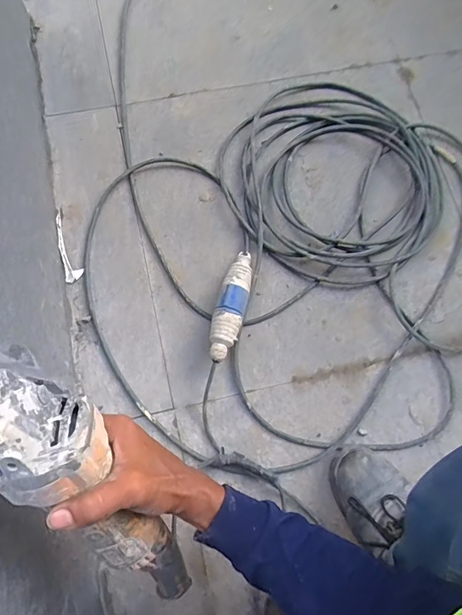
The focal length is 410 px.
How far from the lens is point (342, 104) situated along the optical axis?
2.559 ft

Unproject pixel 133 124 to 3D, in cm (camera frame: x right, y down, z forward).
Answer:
(-18.6, -35.1, 77.9)

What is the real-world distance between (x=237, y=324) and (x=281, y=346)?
0.103 meters

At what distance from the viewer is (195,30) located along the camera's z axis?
836 millimetres

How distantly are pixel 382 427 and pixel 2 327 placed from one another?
1.899ft

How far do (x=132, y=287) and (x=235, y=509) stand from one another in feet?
1.471

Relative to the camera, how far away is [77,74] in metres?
0.803

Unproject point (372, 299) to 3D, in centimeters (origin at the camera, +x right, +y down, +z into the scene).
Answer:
(24.7, -1.3, 70.9)

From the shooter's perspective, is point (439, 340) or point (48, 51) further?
point (48, 51)

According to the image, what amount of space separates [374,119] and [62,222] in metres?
0.607

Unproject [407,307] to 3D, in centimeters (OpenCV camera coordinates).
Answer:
(31.0, 0.0, 71.7)

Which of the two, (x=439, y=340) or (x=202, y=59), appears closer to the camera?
(x=439, y=340)

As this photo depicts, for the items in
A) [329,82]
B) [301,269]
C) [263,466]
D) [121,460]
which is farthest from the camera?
[329,82]

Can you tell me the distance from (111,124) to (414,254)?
2.021ft

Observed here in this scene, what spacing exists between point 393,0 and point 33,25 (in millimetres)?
737

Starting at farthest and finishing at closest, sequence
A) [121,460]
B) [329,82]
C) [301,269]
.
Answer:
[329,82], [301,269], [121,460]

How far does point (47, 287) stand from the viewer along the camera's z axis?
0.631 metres

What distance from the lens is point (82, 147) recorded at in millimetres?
768

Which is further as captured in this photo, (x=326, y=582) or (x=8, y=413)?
(x=326, y=582)

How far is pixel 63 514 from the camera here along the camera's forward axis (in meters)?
0.295

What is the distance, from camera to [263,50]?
820 mm

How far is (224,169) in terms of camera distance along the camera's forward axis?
2.488ft

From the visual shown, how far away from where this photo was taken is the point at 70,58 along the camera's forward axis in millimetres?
811
